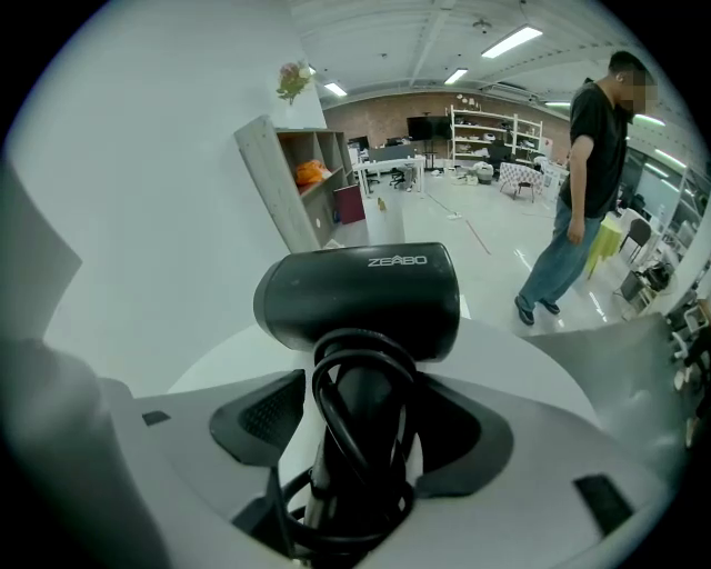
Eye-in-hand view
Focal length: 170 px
- For this image, determine the depth of the black hair dryer at (361, 295). I need it in metres. Just the number.
= 0.09
- What is the distance between the black hair dryer at (361, 295) and point (388, 156), measured point to point? I need it in metres. Just the number.
= 3.21
- Give me the range from the camera to point (418, 190). I need it in metres. Just the number.
= 3.09
- What is the depth value of point (493, 305)? I need it in metres. Just the number.
= 1.17
- How far away from the viewer does point (204, 288) sit? I need it in metres. Just the number.
= 0.33
- I want to know how far point (449, 166) is from the camera. I need it in metres. Just the number.
= 3.61
- i need the depth for point (388, 156)
I need it in metres. Just the number.
= 2.37
- How much distance separates the camera from point (446, 178)? I need it in metres. Just the number.
= 3.47
